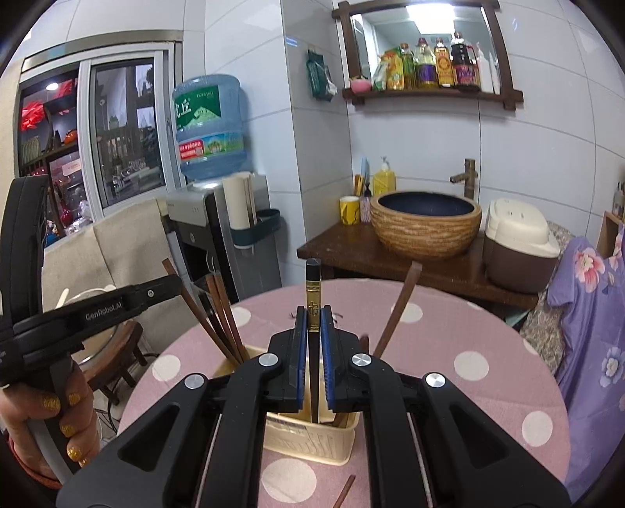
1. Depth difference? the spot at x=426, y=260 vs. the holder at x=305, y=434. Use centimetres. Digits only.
48
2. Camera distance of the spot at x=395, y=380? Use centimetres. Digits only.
6
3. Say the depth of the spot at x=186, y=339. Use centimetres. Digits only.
45
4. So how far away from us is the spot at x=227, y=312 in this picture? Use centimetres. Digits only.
23
